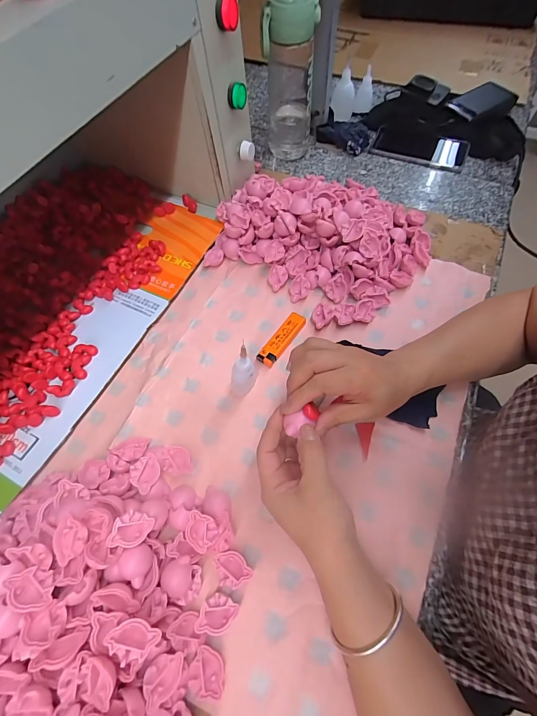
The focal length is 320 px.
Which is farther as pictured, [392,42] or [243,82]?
[392,42]

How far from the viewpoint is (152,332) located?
16.96 inches

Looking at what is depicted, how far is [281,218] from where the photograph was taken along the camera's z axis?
0.426 m

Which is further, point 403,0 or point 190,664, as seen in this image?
point 403,0

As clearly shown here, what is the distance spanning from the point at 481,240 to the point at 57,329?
1.949 ft

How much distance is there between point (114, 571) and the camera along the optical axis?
0.273 meters

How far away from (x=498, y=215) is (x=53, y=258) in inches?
26.39

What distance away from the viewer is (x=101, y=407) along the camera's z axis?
389mm

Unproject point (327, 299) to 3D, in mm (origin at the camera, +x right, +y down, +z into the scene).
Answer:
(80, -79, 439)

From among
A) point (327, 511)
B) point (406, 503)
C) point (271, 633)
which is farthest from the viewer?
point (406, 503)

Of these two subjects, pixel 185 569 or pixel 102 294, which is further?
pixel 102 294

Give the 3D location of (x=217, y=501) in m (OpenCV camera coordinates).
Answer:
(-0.051, 0.146, 0.329)

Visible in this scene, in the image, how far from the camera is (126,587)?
0.265 meters

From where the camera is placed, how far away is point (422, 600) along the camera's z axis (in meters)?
0.292

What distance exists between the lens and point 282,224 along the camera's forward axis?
0.428 meters

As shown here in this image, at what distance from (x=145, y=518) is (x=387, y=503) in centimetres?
23.0

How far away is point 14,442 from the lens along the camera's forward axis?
1.169ft

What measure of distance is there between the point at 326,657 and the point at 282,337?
1.025ft

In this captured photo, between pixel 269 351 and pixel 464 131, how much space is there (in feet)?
1.763

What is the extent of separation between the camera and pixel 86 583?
253 mm

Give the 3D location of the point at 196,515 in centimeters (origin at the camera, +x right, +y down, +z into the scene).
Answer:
(-6.8, 14.8, 30.5)

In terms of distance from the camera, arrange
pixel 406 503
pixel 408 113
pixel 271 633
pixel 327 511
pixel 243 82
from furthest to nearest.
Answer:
pixel 408 113 > pixel 243 82 > pixel 406 503 > pixel 271 633 > pixel 327 511

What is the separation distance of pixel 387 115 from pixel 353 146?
0.107 meters
